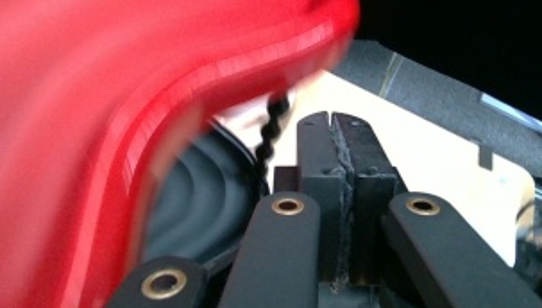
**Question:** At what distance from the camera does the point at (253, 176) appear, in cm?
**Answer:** approx. 35.0 centimeters

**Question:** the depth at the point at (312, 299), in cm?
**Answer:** approx. 5.3 centimeters

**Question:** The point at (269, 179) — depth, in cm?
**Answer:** approx. 34.7 centimeters

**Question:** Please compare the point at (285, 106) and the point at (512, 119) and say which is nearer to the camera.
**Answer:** the point at (285, 106)

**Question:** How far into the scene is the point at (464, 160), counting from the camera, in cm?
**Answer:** approx. 55.5 centimeters

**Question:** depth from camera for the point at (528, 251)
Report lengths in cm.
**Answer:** approx. 26.6 centimeters

